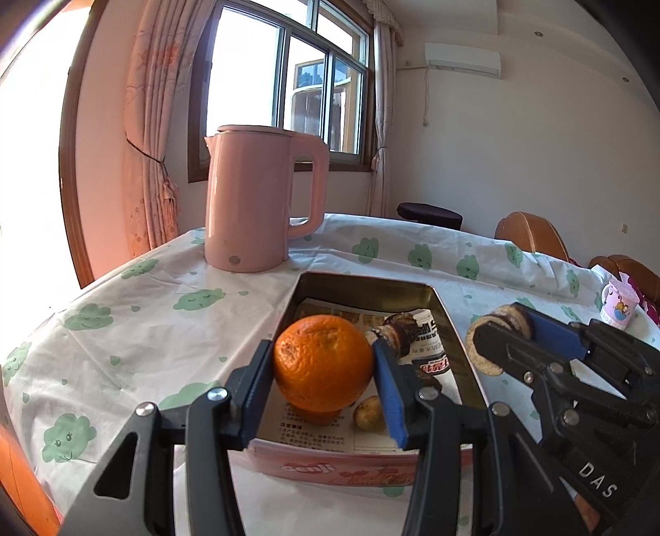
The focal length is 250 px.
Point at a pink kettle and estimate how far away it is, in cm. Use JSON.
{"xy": [251, 172], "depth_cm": 31.6}
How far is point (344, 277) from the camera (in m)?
0.278
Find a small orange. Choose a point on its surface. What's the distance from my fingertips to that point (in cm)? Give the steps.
Where the fingertips would meet: pixel (322, 347), depth ≈ 13.1 cm
Small orange: pixel (324, 358), depth ≈ 10.0 cm
Forward = object depth - fingertip depth = 10.0 - 13.1 = -3.1 cm
Right of the fingertips ≈ 0.1 cm
Down from the fingertips ≈ -0.4 cm
Total distance = √(forward² + right² + down²) = √((-3.1)² + 0.1² + (-0.4)²) = 3.1 cm
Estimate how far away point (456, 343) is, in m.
0.186
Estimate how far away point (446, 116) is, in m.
1.901
